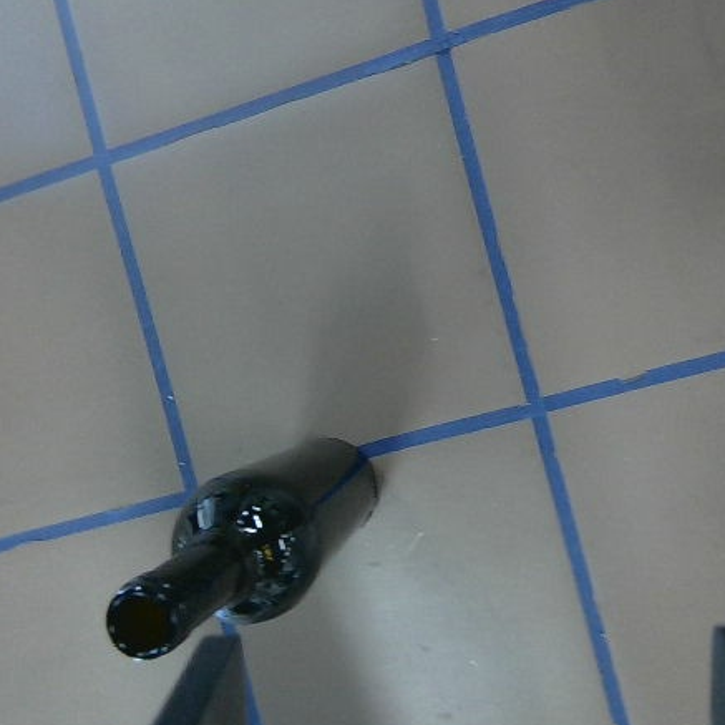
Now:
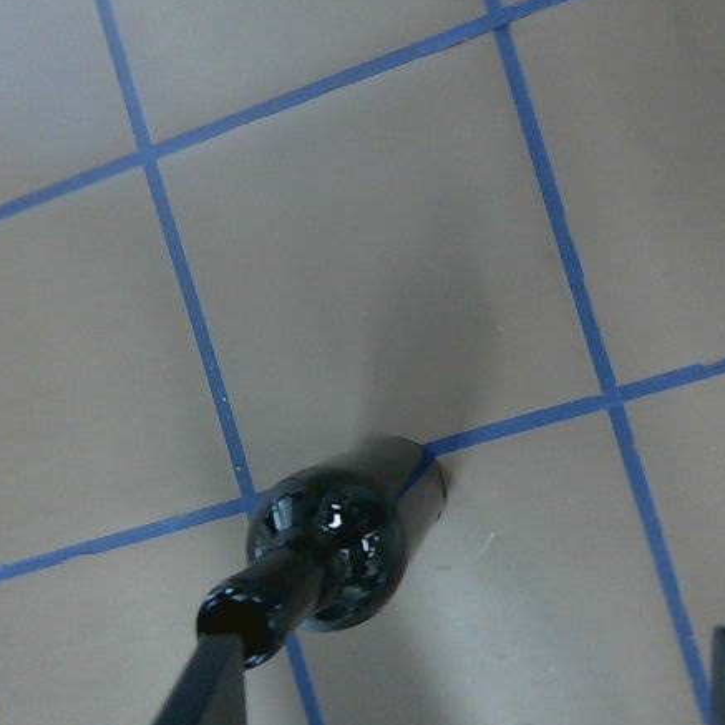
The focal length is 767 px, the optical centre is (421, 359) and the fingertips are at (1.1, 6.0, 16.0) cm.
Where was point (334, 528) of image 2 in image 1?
[253, 528]
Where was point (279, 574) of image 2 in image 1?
[192, 572]
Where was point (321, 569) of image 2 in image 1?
[237, 566]
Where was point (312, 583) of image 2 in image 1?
[228, 579]
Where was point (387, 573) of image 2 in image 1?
[303, 570]
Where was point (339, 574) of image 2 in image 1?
[252, 572]
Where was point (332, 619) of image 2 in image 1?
[252, 612]
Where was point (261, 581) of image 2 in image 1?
[171, 579]
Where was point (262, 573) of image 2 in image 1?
[174, 570]
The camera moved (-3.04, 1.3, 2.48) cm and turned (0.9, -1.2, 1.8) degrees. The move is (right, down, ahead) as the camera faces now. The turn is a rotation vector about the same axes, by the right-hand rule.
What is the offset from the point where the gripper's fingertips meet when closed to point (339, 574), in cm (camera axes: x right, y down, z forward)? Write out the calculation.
In image 1: (252, 572)
Lens distortion: small
Without the rotation = (252, 572) rotated by (-0.9, 1.2, -1.8) degrees = (275, 589)
Disparity in x = 275 - 339 = -64 px
Pixels from centre = 275 - 421 = -146 px
Depth = (focal length * move right - pixels from centre * move ahead) / disparity = (767 * (-3.04) - (-146) * 2.48) / (-64) = (-2331.68 - (-362.08)) / (-64) = -1969.6 / (-64) = 30.8 cm
Right of the camera = (x - centre x) * depth / focal length = (339 - 421) * 30.8 / 767 = -3.3 cm
Down from the camera = (y - centre y) * depth / focal length = (574 - 359) * 30.8 / 767 = 8.6 cm
From the fingertips = (right, down, depth) - fingertips = (-3.3, 8.6, 30.8) - (1.1, 6.0, 16.0) = (-4.4, 2.6, 14.8) cm
Would closing now pinch that exact spot? no
